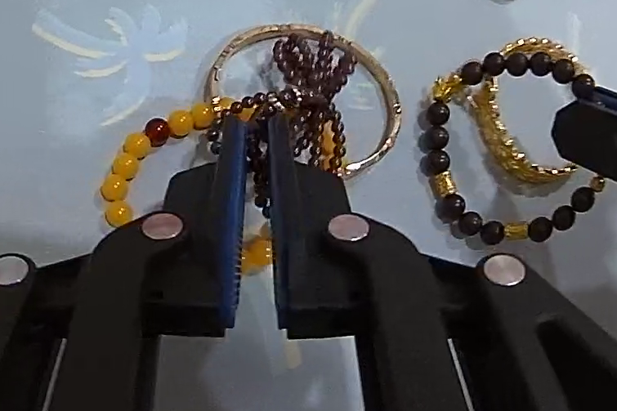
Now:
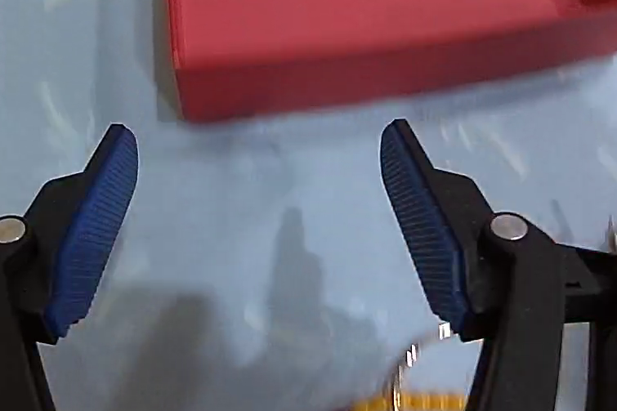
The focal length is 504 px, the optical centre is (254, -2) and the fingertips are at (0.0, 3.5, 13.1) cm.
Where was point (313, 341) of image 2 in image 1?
[105, 51]
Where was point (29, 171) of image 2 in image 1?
out of view
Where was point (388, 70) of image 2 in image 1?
out of view
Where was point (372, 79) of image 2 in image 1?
out of view
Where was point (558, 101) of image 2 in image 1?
out of view
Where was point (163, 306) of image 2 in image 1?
out of view
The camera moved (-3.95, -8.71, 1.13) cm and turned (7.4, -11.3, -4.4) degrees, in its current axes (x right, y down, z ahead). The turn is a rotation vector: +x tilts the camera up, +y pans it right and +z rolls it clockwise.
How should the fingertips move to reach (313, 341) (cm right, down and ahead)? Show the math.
Match in image 1: (105, 51)
Lens distortion: too large to triangulate
Depth by eye ≈ 14.8 cm
Right of the camera ≈ 2.1 cm
Down from the camera ≈ 12.2 cm
From the fingertips = (right, down, depth) − fingertips = (2.1, 12.2, 14.8) − (0.0, 3.5, 13.1) = (2.1, 8.7, 1.7) cm
If I closed now, would that point be between the fingertips? no
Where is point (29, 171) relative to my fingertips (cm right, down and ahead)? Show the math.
Match in image 1: out of view, so can't triangulate
Depth by eye ≈ 18.3 cm
Right of the camera ≈ -9.3 cm
Down from the camera ≈ 7.1 cm
From the fingertips = (right, down, depth) − fingertips = (-9.3, 7.1, 18.3) − (0.0, 3.5, 13.1) = (-9.3, 3.6, 5.2) cm
If I closed now, would that point be between the fingertips? no
